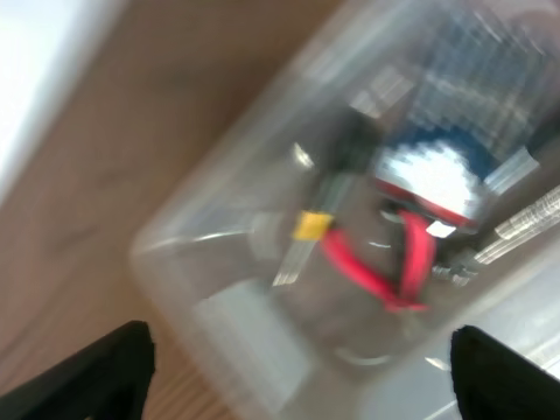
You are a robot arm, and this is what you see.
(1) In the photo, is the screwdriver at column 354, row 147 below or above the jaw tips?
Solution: Above
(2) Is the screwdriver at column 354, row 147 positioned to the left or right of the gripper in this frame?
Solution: Right
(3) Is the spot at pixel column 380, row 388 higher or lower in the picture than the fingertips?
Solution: Lower
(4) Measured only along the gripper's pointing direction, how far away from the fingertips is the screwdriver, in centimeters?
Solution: 20.5 centimeters
